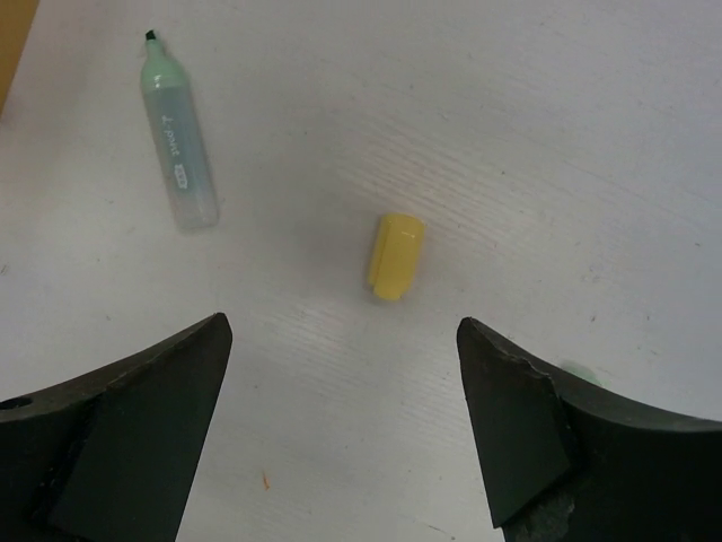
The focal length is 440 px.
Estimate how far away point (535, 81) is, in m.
0.232
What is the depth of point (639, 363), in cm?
25.3
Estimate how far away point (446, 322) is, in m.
0.253
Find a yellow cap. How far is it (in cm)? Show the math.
Location: (397, 248)
Edges: (385, 298), (405, 215)
Size in the image = √((405 - 385)² + (298 - 215)²) = 85 px
True size ≈ 4.5 cm
Depth = focal length × true size / size in the image = 440 × 4.5 / 85 = 23.3 cm
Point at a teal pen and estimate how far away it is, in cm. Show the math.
Location: (164, 79)
Edges: (152, 30), (198, 227)
Size in the image = √((198 - 152)² + (227 - 30)²) = 202 px
True size ≈ 10.4 cm
Depth = focal length × true size / size in the image = 440 × 10.4 / 202 = 22.7 cm
